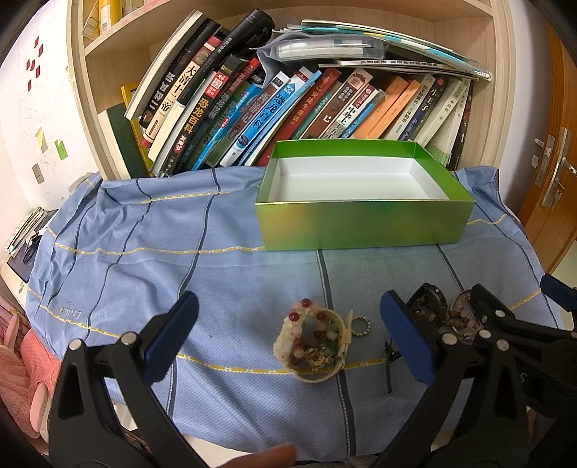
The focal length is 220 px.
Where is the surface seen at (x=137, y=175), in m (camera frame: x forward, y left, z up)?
(0.404, 0.341, 0.121)

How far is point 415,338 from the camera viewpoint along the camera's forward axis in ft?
0.223

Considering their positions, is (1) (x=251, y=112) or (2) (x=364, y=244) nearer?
(2) (x=364, y=244)

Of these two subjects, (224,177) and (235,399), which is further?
(224,177)

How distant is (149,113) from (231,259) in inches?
13.70

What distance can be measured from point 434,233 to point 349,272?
127mm

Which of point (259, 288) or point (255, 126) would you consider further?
point (255, 126)

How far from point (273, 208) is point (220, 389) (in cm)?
19.0

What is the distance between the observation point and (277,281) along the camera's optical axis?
0.246m

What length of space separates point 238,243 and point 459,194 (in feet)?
1.050

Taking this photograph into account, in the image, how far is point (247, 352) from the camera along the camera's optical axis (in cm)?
18.4

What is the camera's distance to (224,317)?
0.697ft

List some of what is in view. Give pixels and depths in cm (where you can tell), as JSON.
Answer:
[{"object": "open green box", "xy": [364, 223], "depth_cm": 24.0}, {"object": "bookshelf", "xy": [288, 101], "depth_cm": 32.9}, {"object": "pink towel", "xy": [21, 364]}, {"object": "small ring", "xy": [361, 327]}]

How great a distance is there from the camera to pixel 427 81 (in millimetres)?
282

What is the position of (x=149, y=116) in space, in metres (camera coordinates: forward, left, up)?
(0.342, 0.281, 0.229)

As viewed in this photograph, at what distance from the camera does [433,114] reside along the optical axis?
1.019 ft

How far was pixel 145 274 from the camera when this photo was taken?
26.2cm

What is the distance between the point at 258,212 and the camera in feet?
0.789
